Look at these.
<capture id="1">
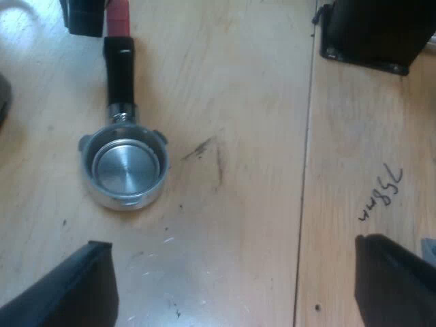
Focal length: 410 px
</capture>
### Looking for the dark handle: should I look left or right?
left

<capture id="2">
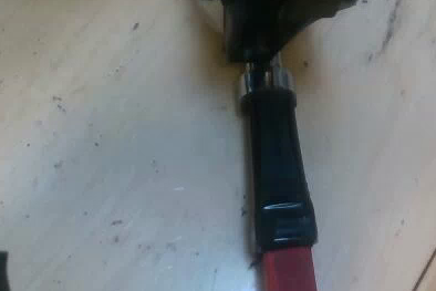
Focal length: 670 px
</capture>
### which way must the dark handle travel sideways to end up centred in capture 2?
left

